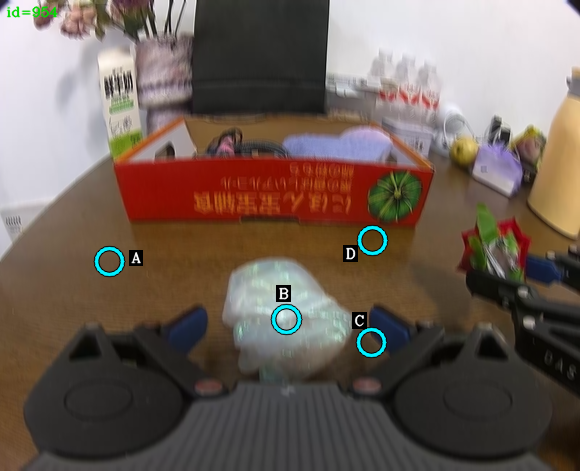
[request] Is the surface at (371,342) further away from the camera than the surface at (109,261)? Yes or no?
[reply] No.
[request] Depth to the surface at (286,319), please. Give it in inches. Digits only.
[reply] 4.5
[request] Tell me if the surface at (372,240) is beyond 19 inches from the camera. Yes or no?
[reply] No.
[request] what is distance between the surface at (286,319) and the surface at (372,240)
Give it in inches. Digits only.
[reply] 6.7
